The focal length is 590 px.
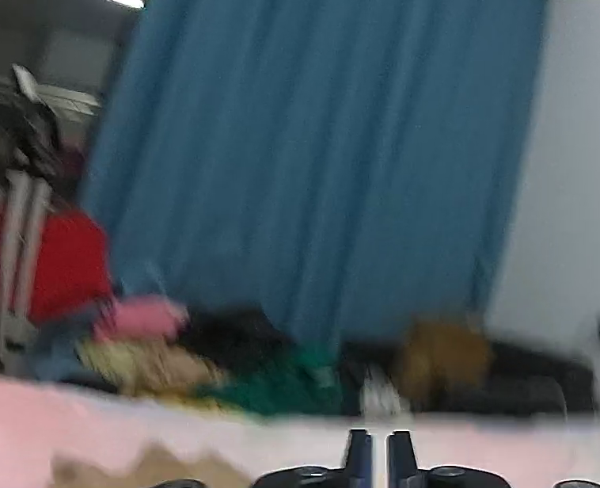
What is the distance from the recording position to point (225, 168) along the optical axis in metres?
1.878

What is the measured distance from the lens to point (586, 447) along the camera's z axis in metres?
0.980

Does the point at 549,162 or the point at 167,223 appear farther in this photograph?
the point at 549,162

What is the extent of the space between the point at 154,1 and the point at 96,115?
16.32 inches

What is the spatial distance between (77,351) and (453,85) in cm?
165.9

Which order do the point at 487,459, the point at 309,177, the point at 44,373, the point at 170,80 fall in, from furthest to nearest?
the point at 309,177 → the point at 170,80 → the point at 44,373 → the point at 487,459

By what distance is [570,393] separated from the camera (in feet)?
5.854

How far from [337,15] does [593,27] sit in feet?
3.548

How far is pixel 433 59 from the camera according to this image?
216.5 centimetres

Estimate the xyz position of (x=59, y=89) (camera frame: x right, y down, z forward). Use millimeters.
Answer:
(-806, -521, 1801)

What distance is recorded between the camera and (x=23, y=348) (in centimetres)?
137.9

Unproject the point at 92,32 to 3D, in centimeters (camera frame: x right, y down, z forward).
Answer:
(-71.9, -72.3, 183.1)

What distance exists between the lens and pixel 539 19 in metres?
2.372

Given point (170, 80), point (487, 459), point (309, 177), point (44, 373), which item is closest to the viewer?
point (487, 459)

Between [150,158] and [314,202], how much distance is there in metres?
0.589

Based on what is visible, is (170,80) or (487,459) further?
(170,80)

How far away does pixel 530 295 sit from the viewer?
2.186 m

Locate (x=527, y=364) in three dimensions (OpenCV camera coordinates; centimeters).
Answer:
(79.8, 42.1, 193.6)

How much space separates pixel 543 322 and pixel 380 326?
2.077 ft

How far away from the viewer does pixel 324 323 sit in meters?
2.067

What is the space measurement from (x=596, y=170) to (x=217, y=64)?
4.633 ft

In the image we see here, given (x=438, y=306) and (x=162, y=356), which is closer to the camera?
(x=162, y=356)

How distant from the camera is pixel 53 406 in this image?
669 millimetres
